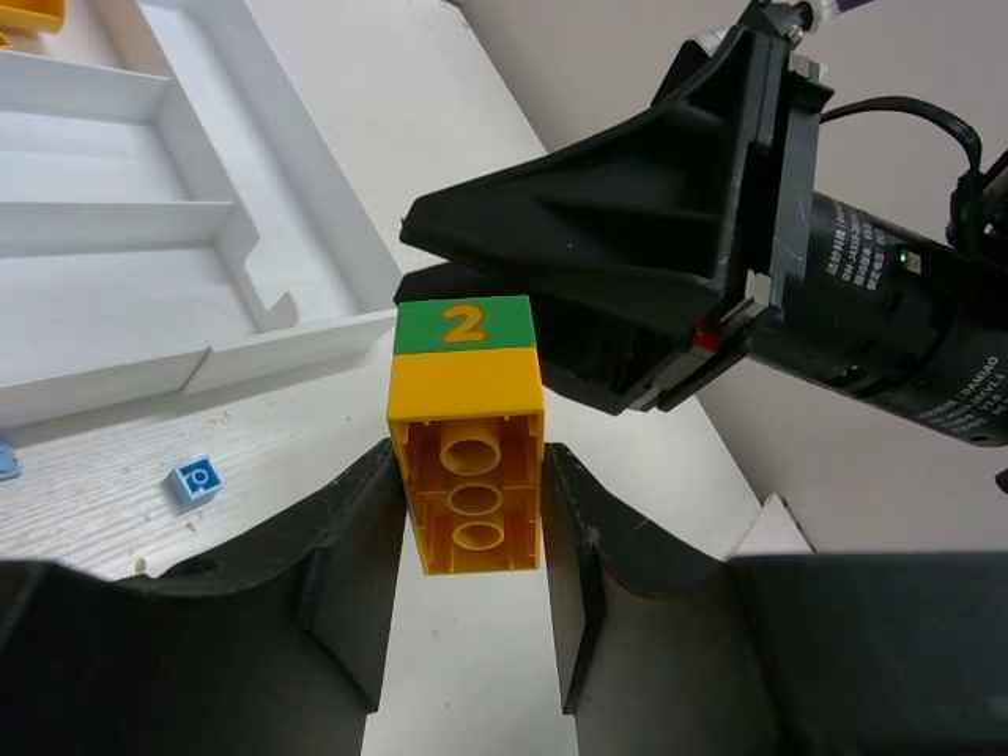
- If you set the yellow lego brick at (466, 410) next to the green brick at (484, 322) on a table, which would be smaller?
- The green brick
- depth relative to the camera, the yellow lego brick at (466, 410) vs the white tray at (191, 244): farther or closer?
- Closer
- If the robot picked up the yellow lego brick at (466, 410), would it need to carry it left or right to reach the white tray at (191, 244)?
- Left
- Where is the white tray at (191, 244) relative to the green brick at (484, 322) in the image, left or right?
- Left
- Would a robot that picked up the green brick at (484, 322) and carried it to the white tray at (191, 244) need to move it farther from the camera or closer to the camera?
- Farther
